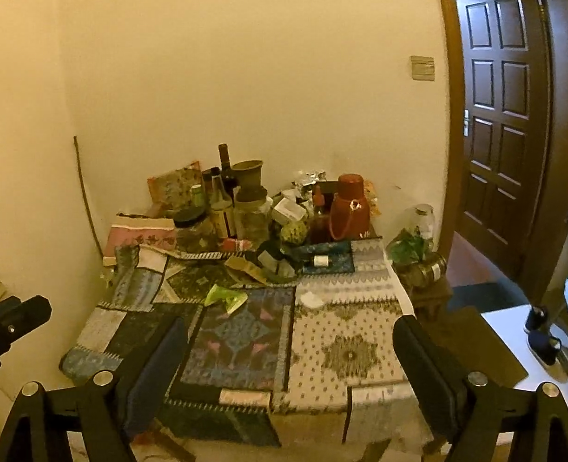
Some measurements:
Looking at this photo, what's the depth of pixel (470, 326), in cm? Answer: The z-distance from the camera to pixel (470, 326) is 72.9 cm.
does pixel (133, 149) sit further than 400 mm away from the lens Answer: yes
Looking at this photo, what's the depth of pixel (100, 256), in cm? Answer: The range from the camera to pixel (100, 256) is 113.6 cm.
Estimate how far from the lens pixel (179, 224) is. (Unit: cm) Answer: From where the picture was taken, pixel (179, 224) is about 69.5 cm away.
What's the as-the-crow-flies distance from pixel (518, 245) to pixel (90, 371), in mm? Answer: As the crow flies, pixel (518, 245) to pixel (90, 371) is 2060 mm.
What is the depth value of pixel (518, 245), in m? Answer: The distance from the camera to pixel (518, 245) is 1.329 m.
